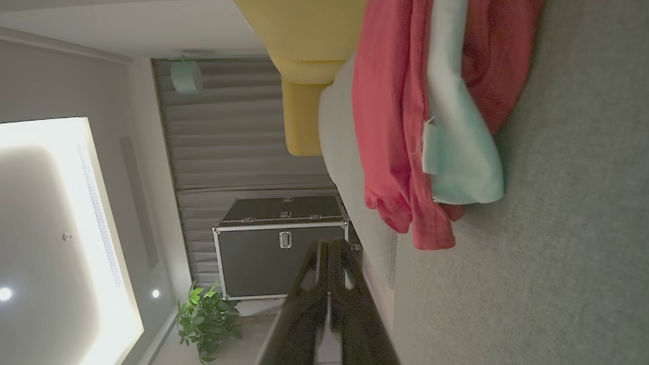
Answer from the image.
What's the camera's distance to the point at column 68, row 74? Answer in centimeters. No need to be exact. Roughly 260 centimeters
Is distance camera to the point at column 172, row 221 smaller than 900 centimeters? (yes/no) Yes
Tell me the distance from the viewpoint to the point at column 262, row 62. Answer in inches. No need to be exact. Roughly 137 inches
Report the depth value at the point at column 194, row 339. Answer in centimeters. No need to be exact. Roughly 314 centimeters
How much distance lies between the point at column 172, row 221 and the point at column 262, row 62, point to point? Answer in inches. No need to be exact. Roughly 82 inches
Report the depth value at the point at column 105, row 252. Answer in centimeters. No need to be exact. Roughly 275 centimeters
